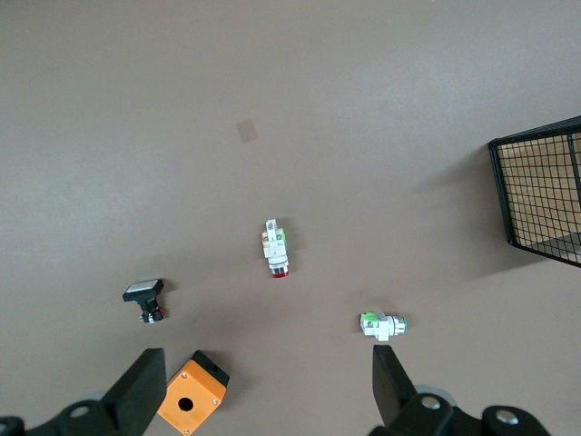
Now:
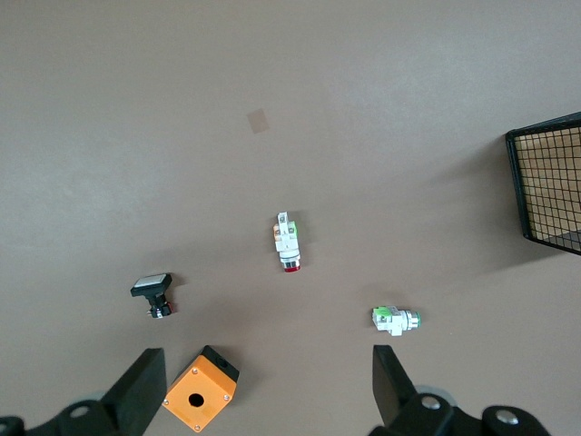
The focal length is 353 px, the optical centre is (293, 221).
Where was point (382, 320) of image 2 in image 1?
[369, 325]
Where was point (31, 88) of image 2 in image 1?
[28, 99]
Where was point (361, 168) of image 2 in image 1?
[348, 176]
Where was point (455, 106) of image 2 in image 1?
[438, 116]
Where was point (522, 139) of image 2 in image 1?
[504, 148]
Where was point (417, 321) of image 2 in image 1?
[403, 326]
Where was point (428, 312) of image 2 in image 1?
[414, 317]
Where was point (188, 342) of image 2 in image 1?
[179, 347]
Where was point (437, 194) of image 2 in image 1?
[422, 202]
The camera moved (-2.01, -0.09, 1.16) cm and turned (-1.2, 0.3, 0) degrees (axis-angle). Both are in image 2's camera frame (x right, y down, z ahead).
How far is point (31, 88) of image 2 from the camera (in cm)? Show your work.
In image 1: (28, 99)
Lens distortion: small
Corrected for the turn = (28, 99) rotated by (1.2, -0.3, 0) degrees = (23, 90)
Disparity in x = 23 - 31 = -8 px, too small to triangulate
Estimated depth ≈ 48.9 cm
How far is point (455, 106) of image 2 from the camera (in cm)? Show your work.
In image 1: (438, 116)
Lens distortion: small
Corrected for the turn = (438, 116) rotated by (1.2, -0.3, 0) degrees = (437, 108)
Disparity in x = 437 - 455 = -18 px
Pixels from centre = 437 - 293 = 144 px
Depth = (focal length × move right - pixels from centre × move ahead) / disparity = (353 × (-2.01) - 144 × 1.16) / (-18) = (-709.53 - 167.04) / (-18) = -876.57 / (-18) = 48.7 cm
